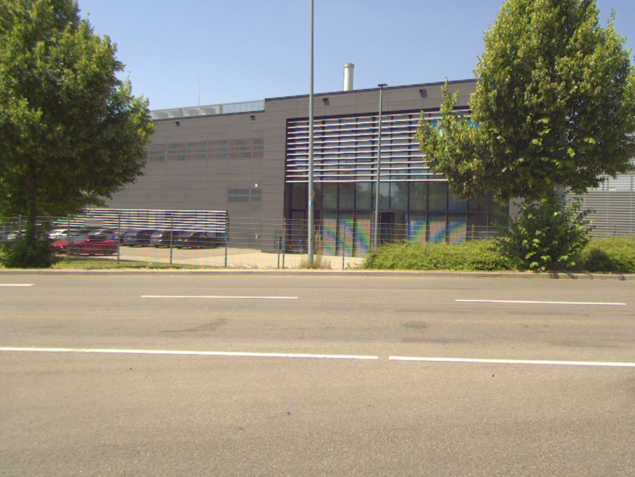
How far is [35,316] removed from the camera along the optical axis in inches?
304

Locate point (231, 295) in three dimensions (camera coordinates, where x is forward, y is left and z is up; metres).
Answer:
(9.89, 1.55, -1.00)

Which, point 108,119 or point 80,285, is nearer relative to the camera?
point 80,285

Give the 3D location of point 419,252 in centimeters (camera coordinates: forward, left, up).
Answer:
(1930, -371, -50)

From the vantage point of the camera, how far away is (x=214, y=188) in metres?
49.2

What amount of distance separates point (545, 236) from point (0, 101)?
15.0 m

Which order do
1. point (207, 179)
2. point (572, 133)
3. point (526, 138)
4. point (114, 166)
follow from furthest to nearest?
point (207, 179) > point (114, 166) > point (526, 138) > point (572, 133)

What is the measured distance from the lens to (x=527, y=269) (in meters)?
13.2

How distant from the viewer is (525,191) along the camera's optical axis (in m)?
13.4

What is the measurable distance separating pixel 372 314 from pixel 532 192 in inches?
402

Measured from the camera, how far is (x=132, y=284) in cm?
1139

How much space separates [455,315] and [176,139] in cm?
4731

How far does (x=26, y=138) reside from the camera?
15.2 m

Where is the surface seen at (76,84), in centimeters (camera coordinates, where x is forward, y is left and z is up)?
(1595, 706, 435)

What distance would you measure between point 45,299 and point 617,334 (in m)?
8.91

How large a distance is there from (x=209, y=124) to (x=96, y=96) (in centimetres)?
3383

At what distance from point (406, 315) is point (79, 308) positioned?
16.7 ft

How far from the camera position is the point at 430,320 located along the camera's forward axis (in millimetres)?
7704

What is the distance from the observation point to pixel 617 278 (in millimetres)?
12142

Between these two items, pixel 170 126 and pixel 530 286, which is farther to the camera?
pixel 170 126

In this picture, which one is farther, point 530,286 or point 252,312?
point 530,286

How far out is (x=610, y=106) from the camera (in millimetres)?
13573

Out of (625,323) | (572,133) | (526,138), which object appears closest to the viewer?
(625,323)
